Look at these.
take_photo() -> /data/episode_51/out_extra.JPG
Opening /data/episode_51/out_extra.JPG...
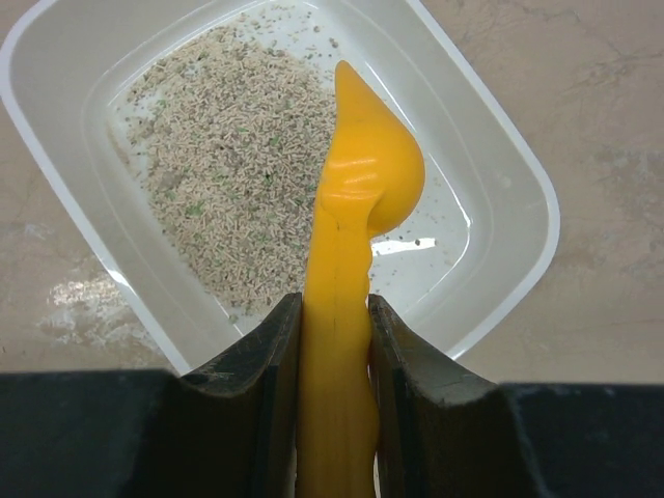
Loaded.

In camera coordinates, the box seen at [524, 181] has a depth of 29cm.
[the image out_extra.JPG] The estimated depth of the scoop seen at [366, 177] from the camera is 16cm.
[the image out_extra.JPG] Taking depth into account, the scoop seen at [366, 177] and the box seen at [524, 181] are 18cm apart.
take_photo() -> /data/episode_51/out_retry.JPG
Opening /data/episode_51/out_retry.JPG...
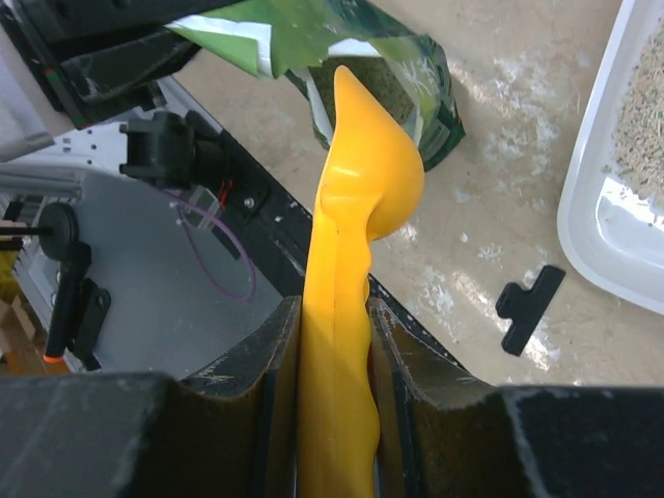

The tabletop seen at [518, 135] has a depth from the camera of 42cm.
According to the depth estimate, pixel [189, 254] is 64cm from the camera.
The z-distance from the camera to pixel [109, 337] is 74cm.
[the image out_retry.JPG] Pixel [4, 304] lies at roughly 217cm from the camera.
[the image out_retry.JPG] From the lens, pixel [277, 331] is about 11cm away.
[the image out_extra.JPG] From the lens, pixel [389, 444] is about 8cm away.
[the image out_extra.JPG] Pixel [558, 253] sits 36cm from the camera.
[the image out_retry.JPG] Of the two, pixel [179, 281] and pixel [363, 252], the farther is pixel [179, 281].
